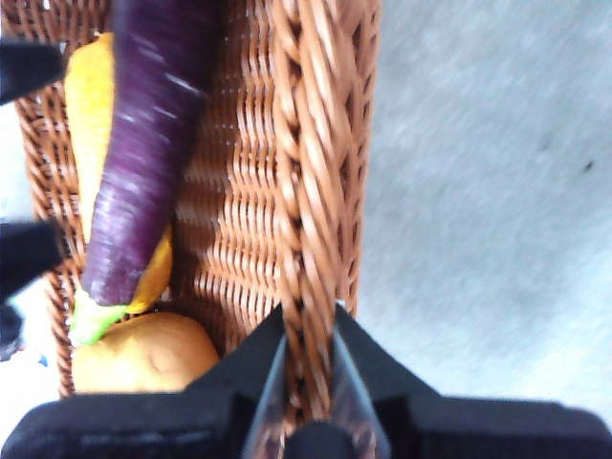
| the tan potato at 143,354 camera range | 18 centimetres. |
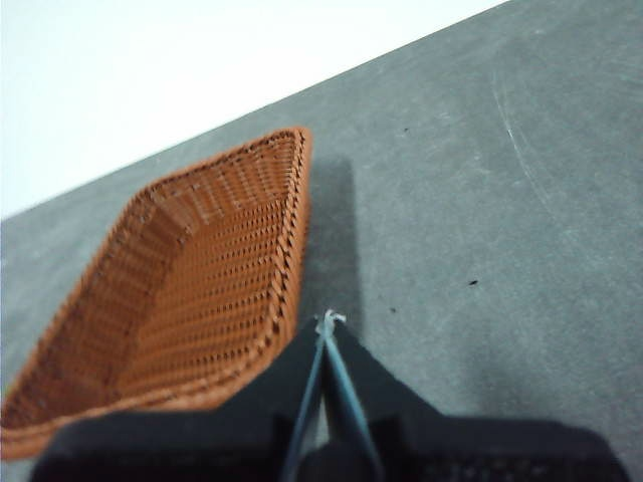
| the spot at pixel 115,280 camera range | 37 centimetres. |
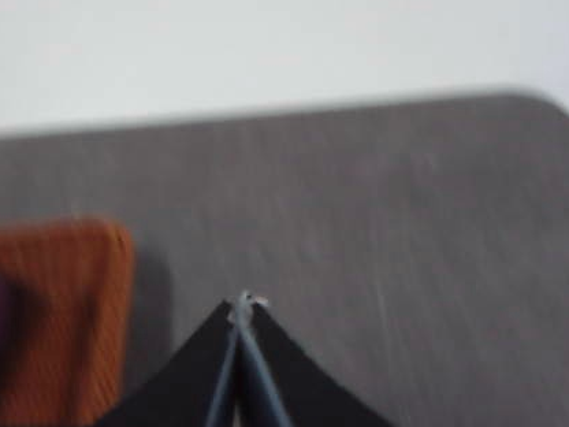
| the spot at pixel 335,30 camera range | 69 centimetres. |
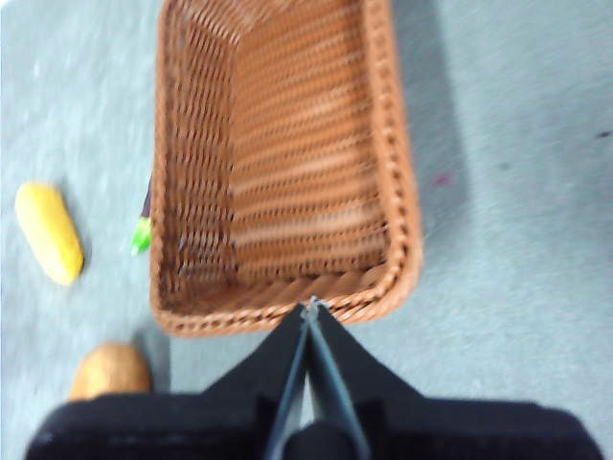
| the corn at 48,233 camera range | 43 centimetres. |
